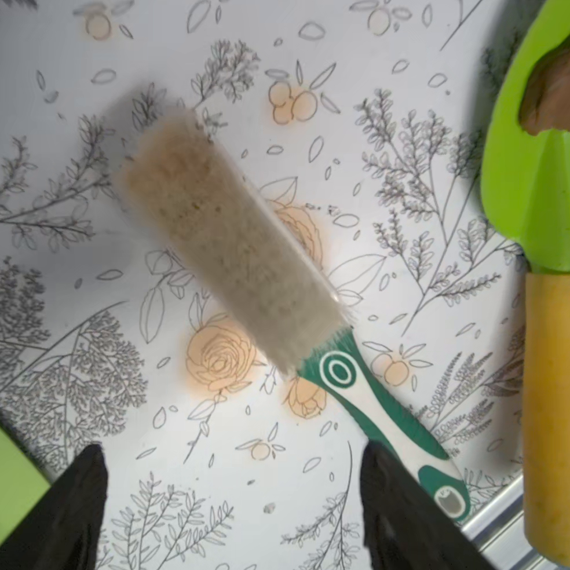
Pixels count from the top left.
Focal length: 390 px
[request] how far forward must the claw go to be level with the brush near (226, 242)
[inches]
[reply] 1.5
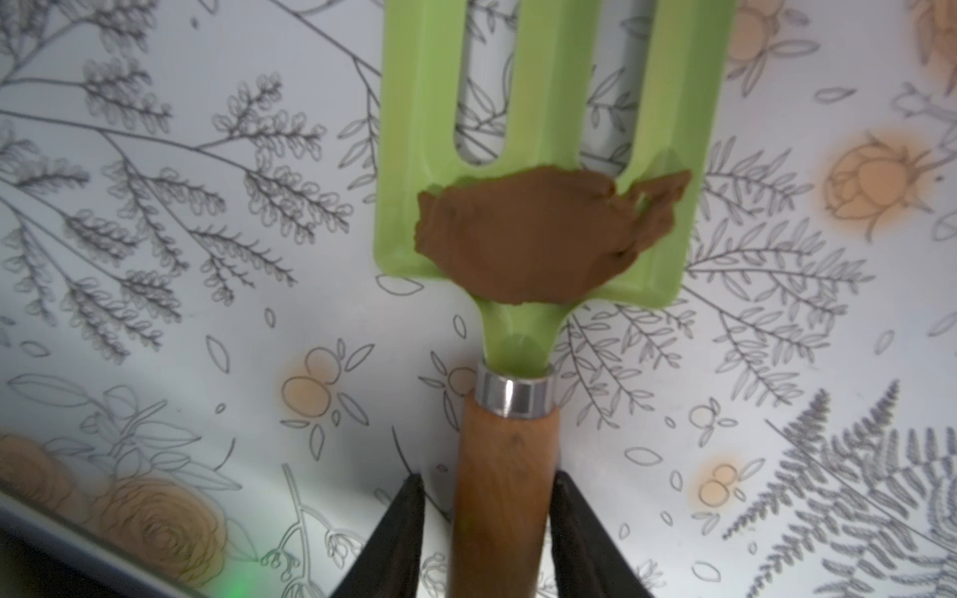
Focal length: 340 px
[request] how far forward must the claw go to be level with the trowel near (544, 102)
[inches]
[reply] 0.6
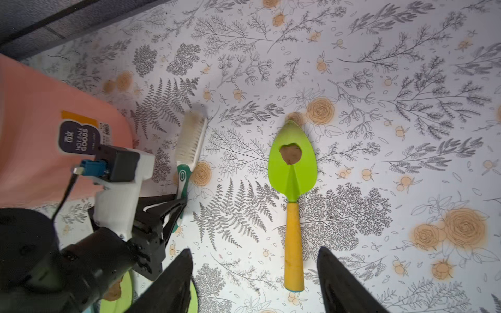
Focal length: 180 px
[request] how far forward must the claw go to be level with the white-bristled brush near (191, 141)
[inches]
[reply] 8.4
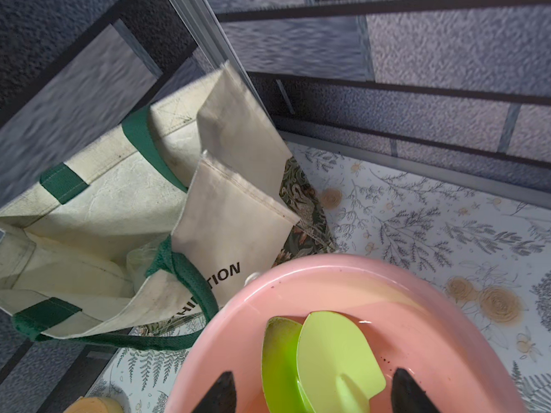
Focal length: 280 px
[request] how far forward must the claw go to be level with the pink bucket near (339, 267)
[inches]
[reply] 3.7
